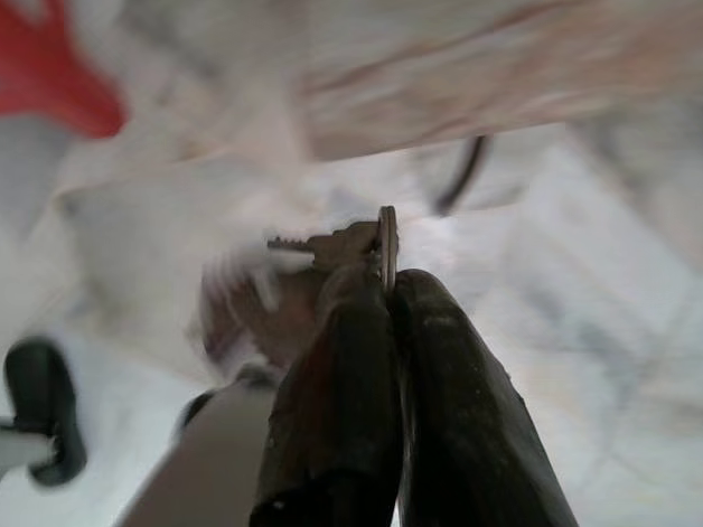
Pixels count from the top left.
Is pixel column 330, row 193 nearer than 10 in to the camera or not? no
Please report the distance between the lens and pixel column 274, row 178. about 25.1 in
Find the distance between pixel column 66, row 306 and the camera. about 24.2 in
